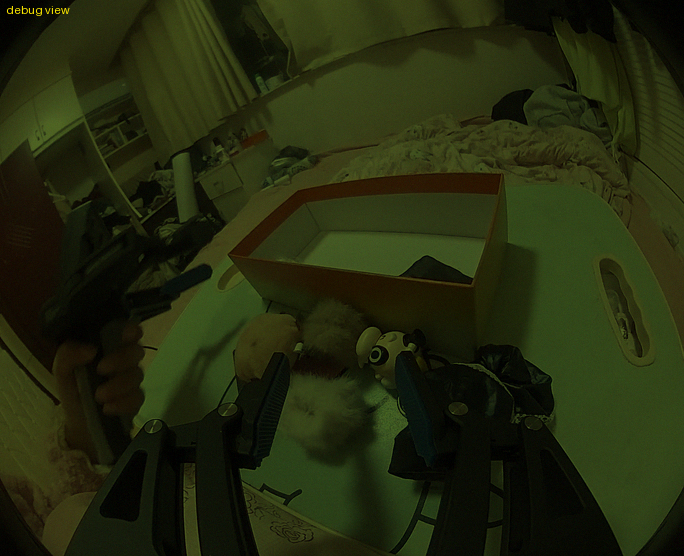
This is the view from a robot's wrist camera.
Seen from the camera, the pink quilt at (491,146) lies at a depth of 68.5 cm.
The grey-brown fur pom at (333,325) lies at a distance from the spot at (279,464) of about 10.5 cm.
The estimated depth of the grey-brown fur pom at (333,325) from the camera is 16.5 cm.
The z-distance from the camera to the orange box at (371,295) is 16.2 cm.
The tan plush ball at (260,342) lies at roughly 17.3 cm from the camera.
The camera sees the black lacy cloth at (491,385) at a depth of 9.8 cm.
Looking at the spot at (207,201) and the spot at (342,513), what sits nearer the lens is the spot at (342,513).
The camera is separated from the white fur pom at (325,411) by 13.8 cm.
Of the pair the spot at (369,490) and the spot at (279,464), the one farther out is the spot at (279,464).
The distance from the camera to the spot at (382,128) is 127.1 cm.
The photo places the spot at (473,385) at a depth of 10.3 cm.
